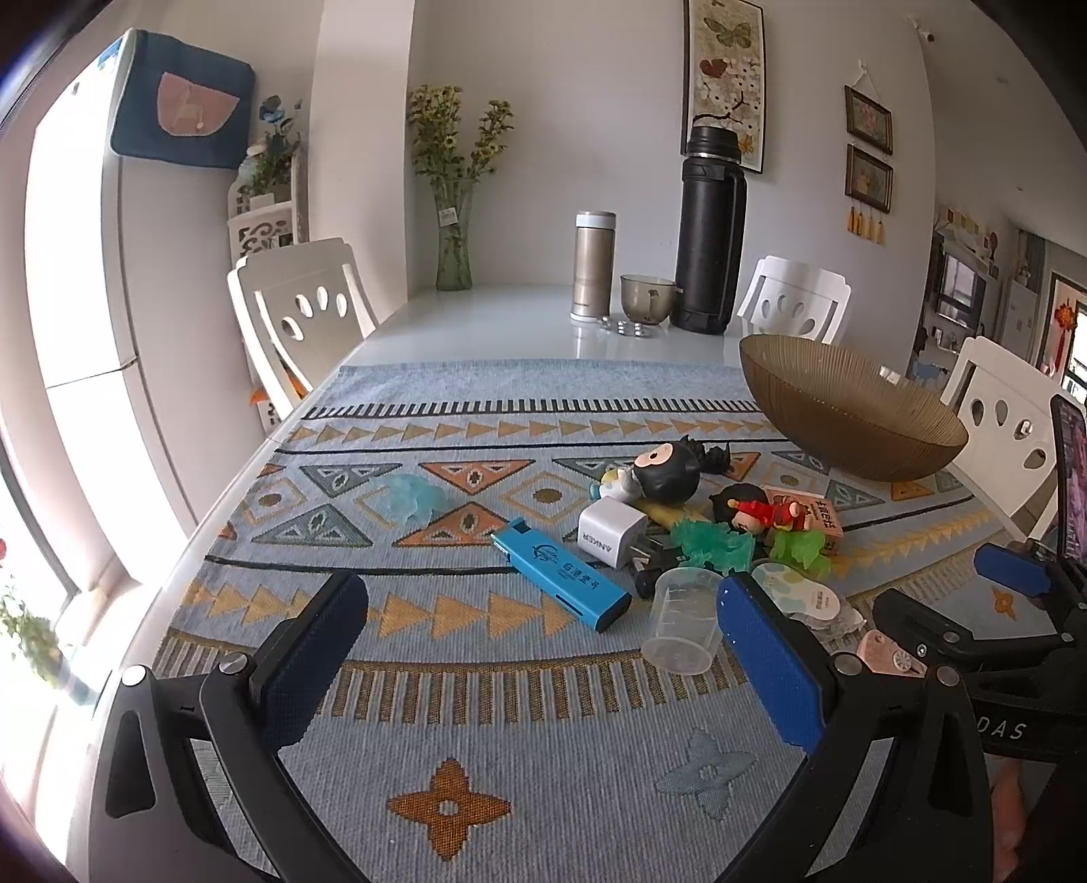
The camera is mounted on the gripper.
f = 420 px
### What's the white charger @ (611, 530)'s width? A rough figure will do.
~32 mm

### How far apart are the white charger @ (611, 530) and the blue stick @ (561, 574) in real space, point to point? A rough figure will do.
~34 mm

